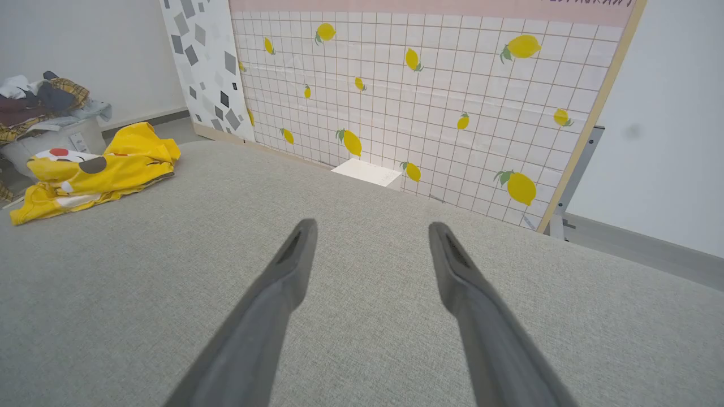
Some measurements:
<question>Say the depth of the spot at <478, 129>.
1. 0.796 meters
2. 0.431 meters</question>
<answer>1</answer>
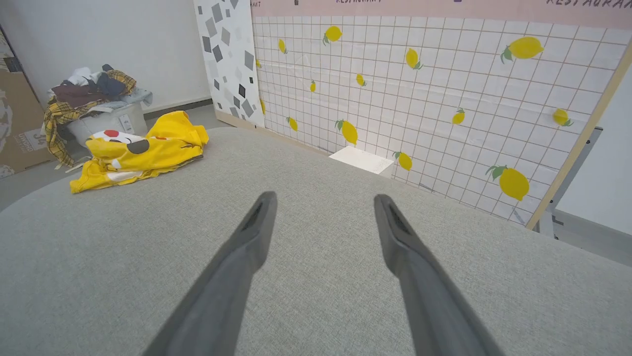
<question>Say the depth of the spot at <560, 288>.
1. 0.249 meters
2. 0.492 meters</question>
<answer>1</answer>
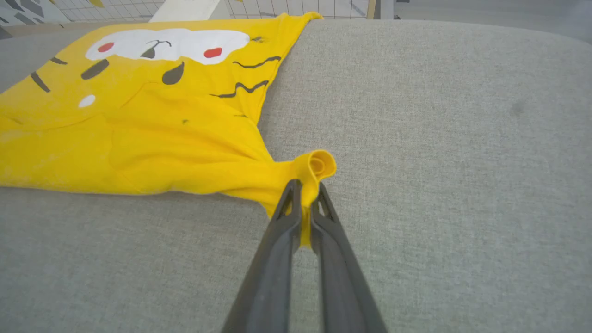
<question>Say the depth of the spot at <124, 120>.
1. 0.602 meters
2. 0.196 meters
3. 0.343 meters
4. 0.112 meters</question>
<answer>2</answer>
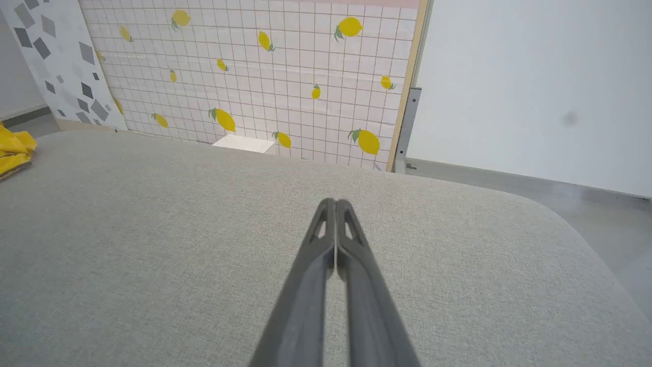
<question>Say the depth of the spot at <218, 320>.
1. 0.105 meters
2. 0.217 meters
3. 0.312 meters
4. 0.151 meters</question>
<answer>2</answer>
